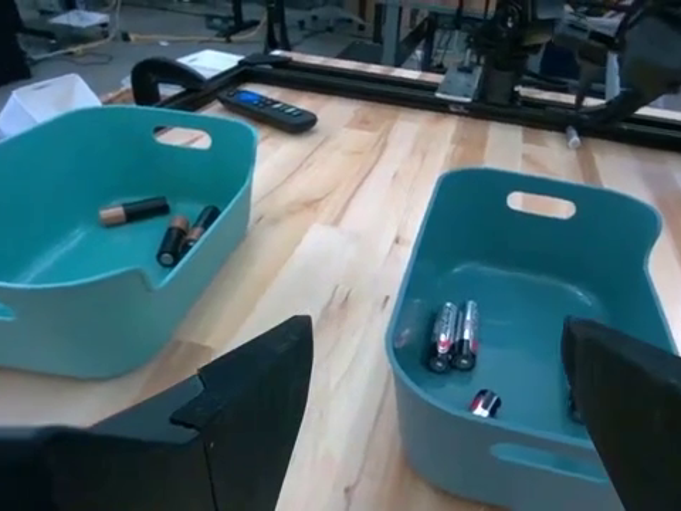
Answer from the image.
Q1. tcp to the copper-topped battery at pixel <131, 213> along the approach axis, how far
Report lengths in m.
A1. That'd be 0.252 m.

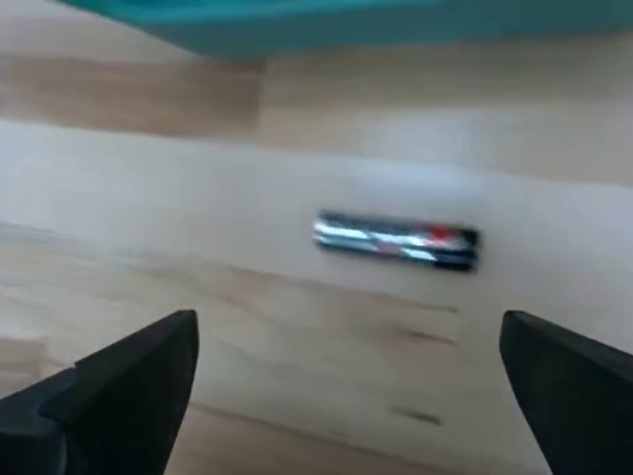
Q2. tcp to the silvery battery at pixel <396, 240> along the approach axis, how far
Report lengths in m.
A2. That'd be 0.044 m.

